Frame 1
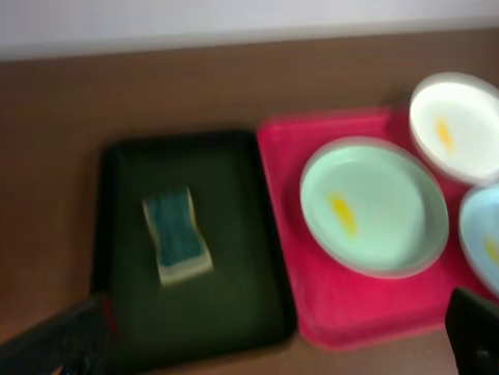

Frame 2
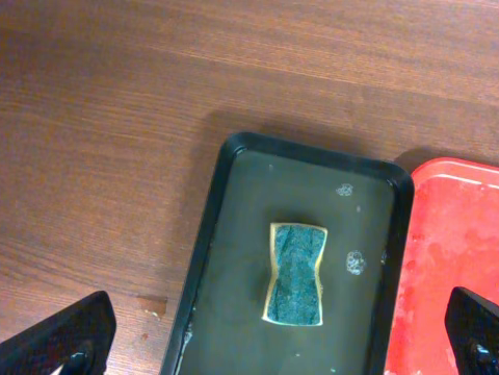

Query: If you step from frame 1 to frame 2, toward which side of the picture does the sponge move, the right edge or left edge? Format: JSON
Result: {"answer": "right edge"}
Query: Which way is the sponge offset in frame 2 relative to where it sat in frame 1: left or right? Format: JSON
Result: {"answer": "right"}
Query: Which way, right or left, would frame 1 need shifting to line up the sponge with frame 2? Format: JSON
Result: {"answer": "right"}
